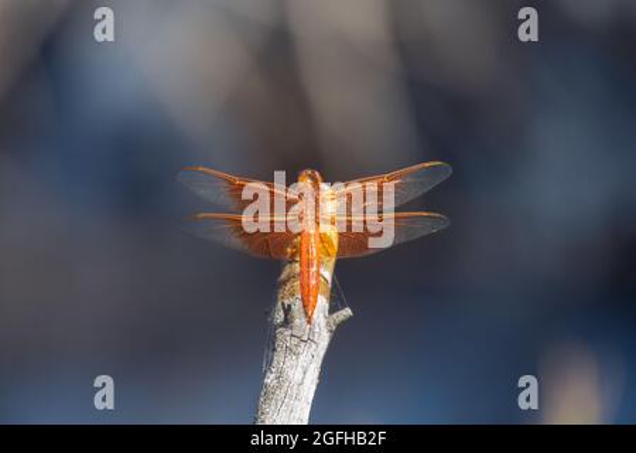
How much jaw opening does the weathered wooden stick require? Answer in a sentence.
To fit around the weathered wooden stick, the fingers should spread 0.016 m.
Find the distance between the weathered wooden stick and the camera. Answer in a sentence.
Looking through the camera, the weathered wooden stick is about 0.279 m away.
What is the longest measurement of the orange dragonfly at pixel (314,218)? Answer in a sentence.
At full length, the orange dragonfly at pixel (314,218) measures close to 0.078 m.
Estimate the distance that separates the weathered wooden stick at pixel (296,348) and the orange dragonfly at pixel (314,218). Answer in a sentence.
The direct distance between the weathered wooden stick at pixel (296,348) and the orange dragonfly at pixel (314,218) works out to 0.044 m.
